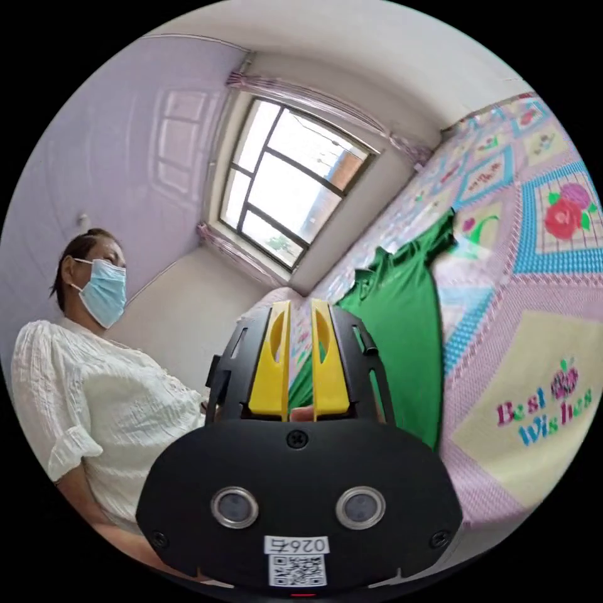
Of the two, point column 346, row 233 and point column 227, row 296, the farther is point column 227, row 296.
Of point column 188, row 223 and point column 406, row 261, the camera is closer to point column 406, row 261.
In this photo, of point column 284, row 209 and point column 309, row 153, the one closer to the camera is point column 309, row 153.
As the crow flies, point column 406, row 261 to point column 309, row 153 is 201 cm.
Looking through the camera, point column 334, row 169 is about 168 cm away.
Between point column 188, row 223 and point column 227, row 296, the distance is 143 cm.
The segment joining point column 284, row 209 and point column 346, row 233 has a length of 97 cm.
